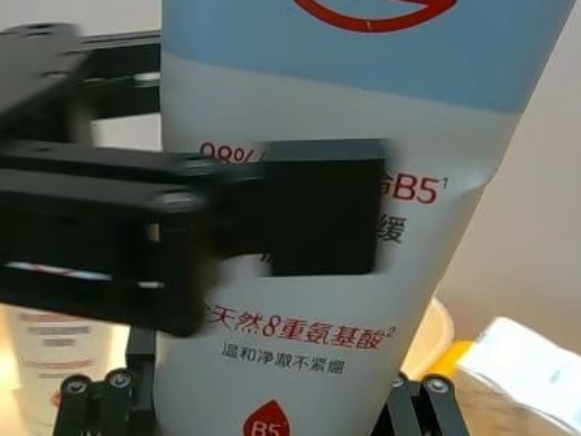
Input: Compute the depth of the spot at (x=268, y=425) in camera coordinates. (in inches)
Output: Roughly 5 inches.
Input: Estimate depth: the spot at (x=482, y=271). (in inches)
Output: Roughly 16 inches.
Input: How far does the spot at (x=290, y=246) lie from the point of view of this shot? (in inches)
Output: Roughly 4 inches.
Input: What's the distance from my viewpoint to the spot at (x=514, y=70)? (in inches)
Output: Roughly 3 inches.
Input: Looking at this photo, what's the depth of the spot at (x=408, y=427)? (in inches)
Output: Roughly 6 inches.
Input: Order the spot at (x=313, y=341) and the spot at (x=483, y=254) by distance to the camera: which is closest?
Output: The spot at (x=313, y=341).
